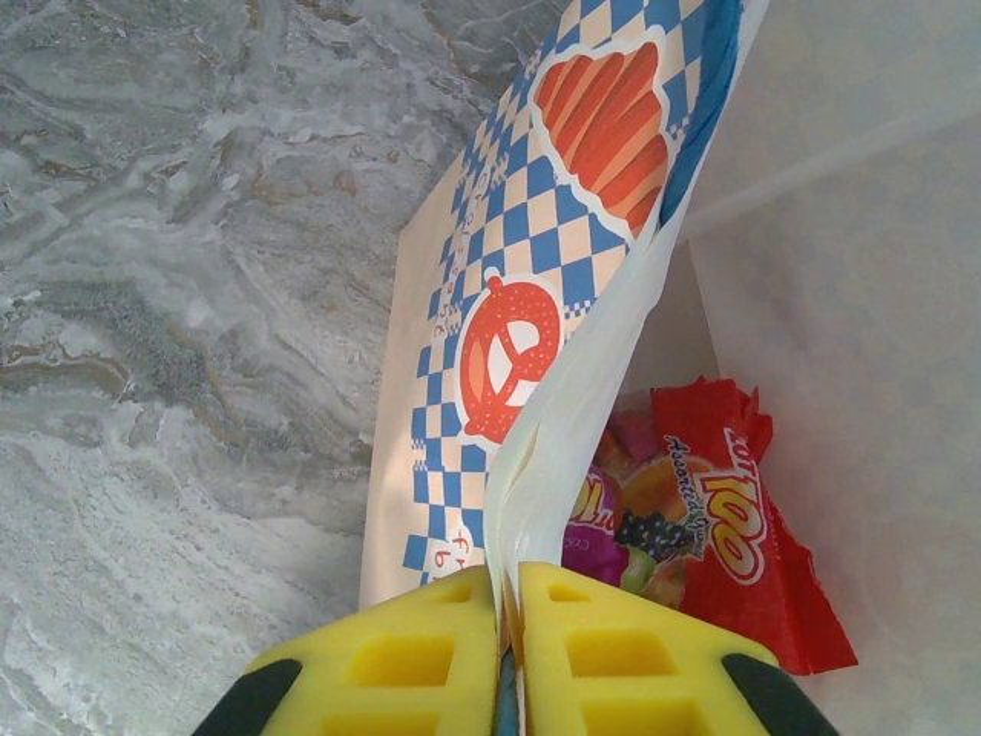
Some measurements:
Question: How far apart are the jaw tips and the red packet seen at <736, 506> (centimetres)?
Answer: 18.6 centimetres

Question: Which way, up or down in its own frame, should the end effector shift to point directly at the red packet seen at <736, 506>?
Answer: down

